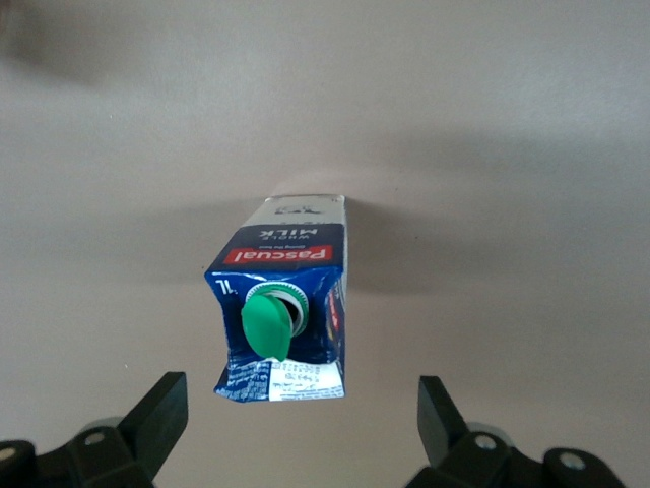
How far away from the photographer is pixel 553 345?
1.358 ft

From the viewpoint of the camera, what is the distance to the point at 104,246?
388mm

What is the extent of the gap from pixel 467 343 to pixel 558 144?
0.212 m

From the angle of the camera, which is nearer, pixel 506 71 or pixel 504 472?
pixel 504 472

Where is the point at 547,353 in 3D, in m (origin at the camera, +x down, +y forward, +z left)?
(0.112, 0.417, -0.235)

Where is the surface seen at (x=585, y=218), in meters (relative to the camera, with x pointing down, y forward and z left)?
(-0.029, 0.370, -0.244)

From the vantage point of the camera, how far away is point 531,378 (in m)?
0.428

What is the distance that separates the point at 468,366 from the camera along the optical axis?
424mm

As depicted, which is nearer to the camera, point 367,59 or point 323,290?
point 323,290

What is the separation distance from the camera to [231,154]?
1.174 feet

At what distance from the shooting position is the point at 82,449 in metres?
0.099

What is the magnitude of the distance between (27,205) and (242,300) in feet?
1.034

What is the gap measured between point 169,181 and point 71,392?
281 millimetres

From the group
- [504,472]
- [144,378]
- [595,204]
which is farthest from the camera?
[144,378]

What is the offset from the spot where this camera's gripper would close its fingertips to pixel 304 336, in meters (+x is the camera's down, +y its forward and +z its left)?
(-0.019, 0.029, 0.001)

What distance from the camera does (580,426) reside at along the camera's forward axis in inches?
17.58

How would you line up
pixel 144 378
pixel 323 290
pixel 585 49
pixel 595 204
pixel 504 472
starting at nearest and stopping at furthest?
1. pixel 504 472
2. pixel 323 290
3. pixel 585 49
4. pixel 595 204
5. pixel 144 378

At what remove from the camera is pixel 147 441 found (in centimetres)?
11.9

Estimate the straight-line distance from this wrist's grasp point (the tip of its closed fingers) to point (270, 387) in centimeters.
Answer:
3.8

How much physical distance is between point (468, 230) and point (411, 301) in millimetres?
90

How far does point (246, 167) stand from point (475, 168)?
210 mm

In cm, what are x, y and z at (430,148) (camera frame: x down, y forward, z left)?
(-8.9, 35.3, -9.2)

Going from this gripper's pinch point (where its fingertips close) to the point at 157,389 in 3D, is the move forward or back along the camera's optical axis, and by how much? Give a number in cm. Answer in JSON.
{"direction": "back", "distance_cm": 3.1}

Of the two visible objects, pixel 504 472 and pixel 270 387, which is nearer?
pixel 504 472

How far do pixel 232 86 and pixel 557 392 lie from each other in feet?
1.512

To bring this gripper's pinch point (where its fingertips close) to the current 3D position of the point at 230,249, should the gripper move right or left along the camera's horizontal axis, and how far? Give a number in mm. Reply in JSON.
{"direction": "left", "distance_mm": 45}

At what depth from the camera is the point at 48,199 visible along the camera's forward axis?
14.72 inches
